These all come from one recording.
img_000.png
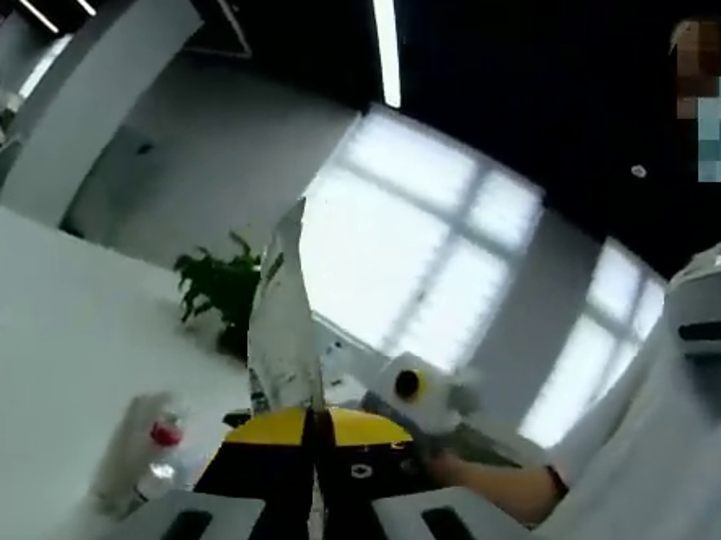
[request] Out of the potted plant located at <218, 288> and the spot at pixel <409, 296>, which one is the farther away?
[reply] The spot at pixel <409, 296>.
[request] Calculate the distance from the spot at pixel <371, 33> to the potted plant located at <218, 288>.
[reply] My estimate is 7.8 ft.
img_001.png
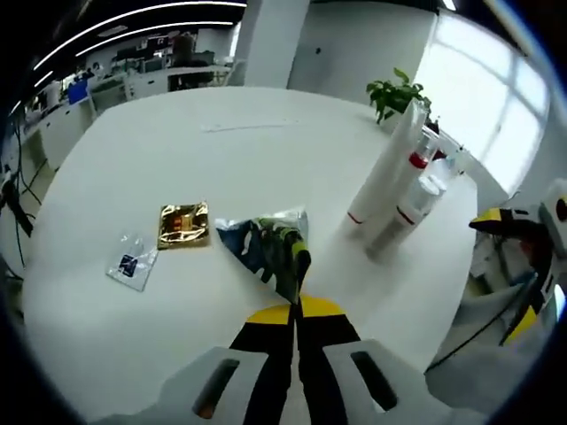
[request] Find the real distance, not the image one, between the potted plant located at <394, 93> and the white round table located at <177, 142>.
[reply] Roughly 3.0 ft.
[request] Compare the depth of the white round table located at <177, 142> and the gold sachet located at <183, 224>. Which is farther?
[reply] The white round table, it's more distant.
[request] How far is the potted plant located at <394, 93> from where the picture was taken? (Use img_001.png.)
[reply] Close to 2.2 ft.
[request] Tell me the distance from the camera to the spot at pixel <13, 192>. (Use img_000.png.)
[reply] Maybe 5.3 ft.
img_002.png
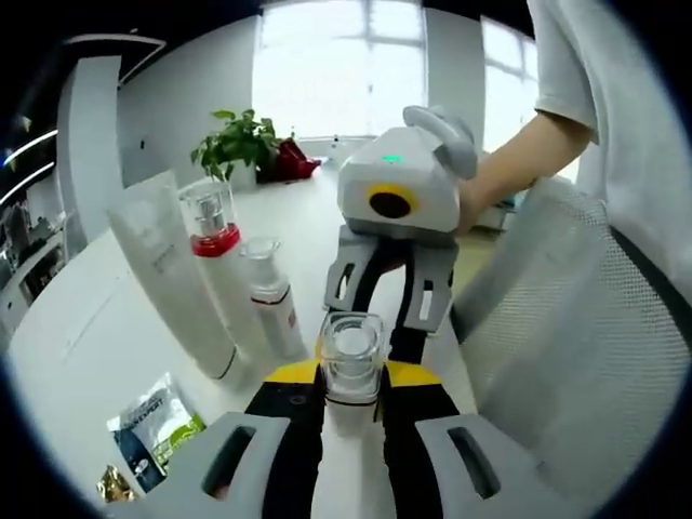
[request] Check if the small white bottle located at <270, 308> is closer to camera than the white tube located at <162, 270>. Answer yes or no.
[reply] No.
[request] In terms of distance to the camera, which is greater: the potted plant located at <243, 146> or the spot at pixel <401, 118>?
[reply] The farther one is the spot at pixel <401, 118>.
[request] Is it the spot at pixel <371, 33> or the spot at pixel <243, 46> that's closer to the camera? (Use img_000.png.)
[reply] I'd say the spot at pixel <371, 33>.
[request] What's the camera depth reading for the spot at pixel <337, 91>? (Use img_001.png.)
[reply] 8.1 ft or so.
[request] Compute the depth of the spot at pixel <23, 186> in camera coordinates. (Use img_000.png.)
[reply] Roughly 5.5 ft from the viewpoint.
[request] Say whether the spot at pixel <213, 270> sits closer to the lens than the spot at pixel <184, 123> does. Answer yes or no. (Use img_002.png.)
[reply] Yes.
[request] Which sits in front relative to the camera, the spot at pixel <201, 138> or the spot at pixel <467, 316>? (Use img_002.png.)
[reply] The spot at pixel <467, 316>, I think.
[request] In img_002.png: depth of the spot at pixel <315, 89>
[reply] I'd estimate 6.0 ft.
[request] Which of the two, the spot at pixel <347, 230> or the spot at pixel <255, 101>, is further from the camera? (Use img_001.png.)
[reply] The spot at pixel <255, 101>, by depth.
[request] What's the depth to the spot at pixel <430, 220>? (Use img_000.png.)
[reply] The camera is 8.8 ft from the spot at pixel <430, 220>.
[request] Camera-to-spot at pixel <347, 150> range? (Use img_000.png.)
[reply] That's 9.3 ft.
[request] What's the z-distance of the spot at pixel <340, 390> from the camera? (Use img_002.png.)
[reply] 0.3 ft from the camera.
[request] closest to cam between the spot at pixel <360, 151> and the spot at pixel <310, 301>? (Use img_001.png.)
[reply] Closer: the spot at pixel <310, 301>
